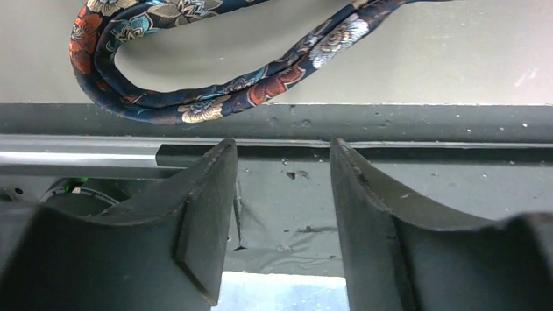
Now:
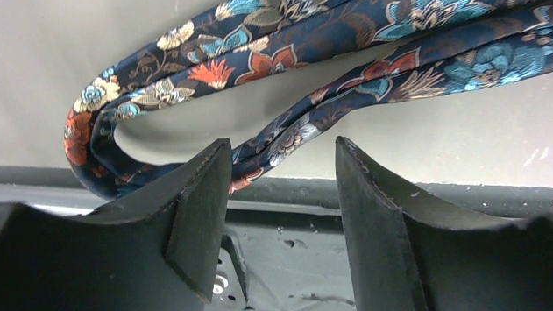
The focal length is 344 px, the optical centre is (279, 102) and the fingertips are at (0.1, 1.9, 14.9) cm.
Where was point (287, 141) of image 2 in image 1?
[334, 39]
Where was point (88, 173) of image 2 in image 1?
[93, 84]
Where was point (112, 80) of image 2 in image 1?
out of view
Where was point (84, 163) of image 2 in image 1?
[89, 73]
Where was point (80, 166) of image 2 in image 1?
[84, 74]
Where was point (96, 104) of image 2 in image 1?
[110, 8]
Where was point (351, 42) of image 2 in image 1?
out of view
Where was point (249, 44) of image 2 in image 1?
out of view
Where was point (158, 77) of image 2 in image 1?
out of view
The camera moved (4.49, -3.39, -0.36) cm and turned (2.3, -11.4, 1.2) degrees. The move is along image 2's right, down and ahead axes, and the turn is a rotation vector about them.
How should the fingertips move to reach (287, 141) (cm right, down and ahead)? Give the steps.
Same point in image 1: (334, 39)
Lens distortion: small
Corrected for the turn = (334, 39) rotated by (-2.3, 11.4, -1.2) degrees = (406, 48)
Disparity in x = 406 − 287 = 119 px
Pixels from centre = 406 − 279 = 127 px
Depth = (focal length × move right − pixels from centre × move ahead) / disparity = (344 × 4.49 − 127 × (-0.36)) / 119 = (1544.56 − (-45.72)) / 119 = 1590.28 / 119 = 13.4 cm
Right of the camera = (x − centre x) × depth / focal length = (287 − 279) × 13.4 / 344 = 0.3 cm
Down from the camera = (y − centre y) × depth / focal length = (141 − 102) × 13.4 / 344 = 1.5 cm
From the fingertips = (right, down, depth) − fingertips = (0.3, 1.5, 13.4) − (0.1, 1.9, 14.9) = (0.2, -0.4, -1.5) cm
If I closed now, would that point be between the fingertips? maybe
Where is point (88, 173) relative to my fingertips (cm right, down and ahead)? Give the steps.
Same point in image 1: (93, 84)
Lens distortion: small
Corrected for the turn = (93, 84) rotated by (-2.3, 11.4, -1.2) degrees = (174, 102)
Disparity in x = 174 − 88 = 86 px
Pixels from centre = 174 − 279 = -105 px
Depth = (focal length × move right − pixels from centre × move ahead) / disparity = (344 × 4.49 − (-105) × (-0.36)) / 86 = (1544.56 − 37.8) / 86 = 1506.76 / 86 = 17.5 cm
Right of the camera = (x − centre x) × depth / focal length = (88 − 279) × 17.5 / 344 = -9.7 cm
Down from the camera = (y − centre y) × depth / focal length = (173 − 102) × 17.5 / 344 = 3.6 cm
From the fingertips = (right, down, depth) − fingertips = (-9.7, 3.6, 17.5) − (0.1, 1.9, 14.9) = (-9.8, 1.7, 2.6) cm
If I closed now, would that point be between the fingertips? no
